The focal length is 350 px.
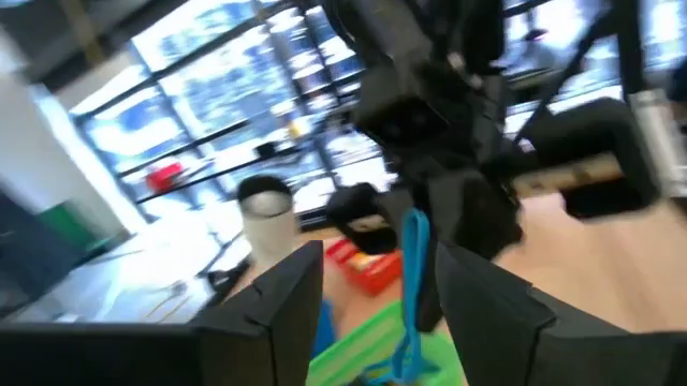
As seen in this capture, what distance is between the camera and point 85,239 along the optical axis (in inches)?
168.09

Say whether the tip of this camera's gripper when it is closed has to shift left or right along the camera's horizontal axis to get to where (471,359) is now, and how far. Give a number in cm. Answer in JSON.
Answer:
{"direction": "right", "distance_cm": 2.0}

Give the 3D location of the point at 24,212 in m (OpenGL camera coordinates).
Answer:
(-3.620, -0.185, -3.857)

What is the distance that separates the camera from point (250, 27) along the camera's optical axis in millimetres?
3239

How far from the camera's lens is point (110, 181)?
4342 millimetres

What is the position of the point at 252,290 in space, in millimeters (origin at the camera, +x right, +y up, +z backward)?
(-19, -19, -71)

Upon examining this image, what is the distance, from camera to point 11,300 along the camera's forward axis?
3126 mm

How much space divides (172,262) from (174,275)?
323 mm

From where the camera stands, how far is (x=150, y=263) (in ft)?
11.766

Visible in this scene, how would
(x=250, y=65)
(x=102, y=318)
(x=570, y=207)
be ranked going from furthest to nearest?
(x=250, y=65) > (x=102, y=318) > (x=570, y=207)

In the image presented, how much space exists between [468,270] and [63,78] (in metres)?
5.064

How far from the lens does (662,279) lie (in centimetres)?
36.1

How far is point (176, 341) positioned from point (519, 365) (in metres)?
0.059

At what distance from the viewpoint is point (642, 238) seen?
1.365 ft

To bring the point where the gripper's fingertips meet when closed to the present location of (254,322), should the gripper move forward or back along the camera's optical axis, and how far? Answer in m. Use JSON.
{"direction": "back", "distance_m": 0.051}

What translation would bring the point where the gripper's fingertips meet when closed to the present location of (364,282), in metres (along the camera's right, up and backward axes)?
(0.016, -0.107, -0.399)

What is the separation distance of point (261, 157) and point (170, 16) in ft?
7.204

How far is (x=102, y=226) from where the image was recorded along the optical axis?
4.356 meters

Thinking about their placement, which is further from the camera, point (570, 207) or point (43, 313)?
point (43, 313)

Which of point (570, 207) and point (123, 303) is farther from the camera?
point (123, 303)

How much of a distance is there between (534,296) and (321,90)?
11.486 ft

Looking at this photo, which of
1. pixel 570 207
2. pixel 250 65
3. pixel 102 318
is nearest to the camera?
pixel 570 207

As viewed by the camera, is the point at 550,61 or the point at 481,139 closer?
the point at 481,139

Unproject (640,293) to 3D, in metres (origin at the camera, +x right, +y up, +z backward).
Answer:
(0.305, -0.101, -0.357)

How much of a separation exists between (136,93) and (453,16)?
4.385m

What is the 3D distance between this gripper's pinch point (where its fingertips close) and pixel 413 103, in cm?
11.3

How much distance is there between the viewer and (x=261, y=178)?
623 millimetres
